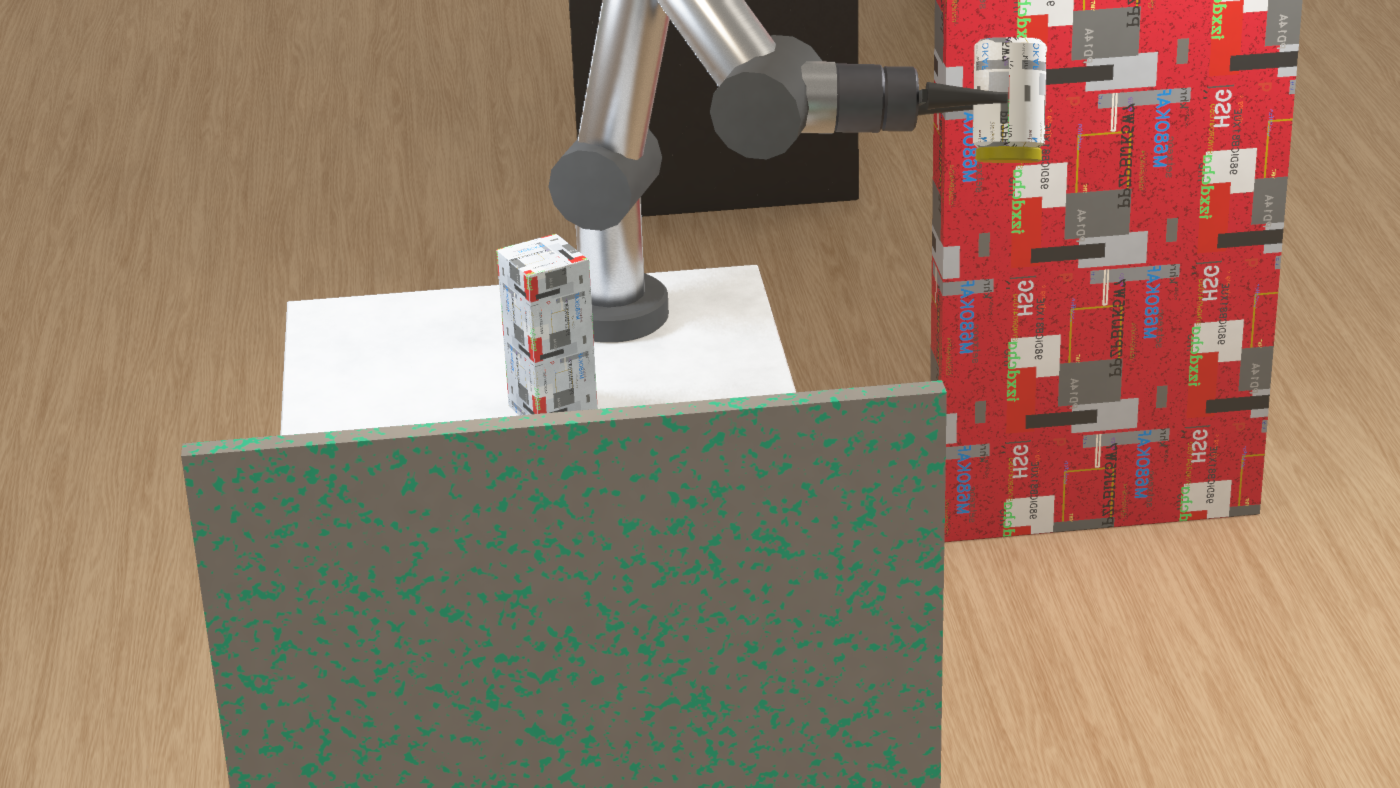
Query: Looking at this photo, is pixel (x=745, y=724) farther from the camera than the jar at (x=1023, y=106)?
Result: No.
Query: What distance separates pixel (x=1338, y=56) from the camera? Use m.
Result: 5.95 m.
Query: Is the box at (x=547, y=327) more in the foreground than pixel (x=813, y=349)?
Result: Yes.
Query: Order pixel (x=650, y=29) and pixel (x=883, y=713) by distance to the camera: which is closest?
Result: Pixel (x=883, y=713).
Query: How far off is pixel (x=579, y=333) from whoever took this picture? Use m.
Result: 2.92 m.
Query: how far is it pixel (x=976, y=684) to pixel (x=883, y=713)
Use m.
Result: 1.64 m.
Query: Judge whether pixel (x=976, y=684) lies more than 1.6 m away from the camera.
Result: Yes.
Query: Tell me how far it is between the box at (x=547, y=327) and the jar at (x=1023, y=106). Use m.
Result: 0.57 m.
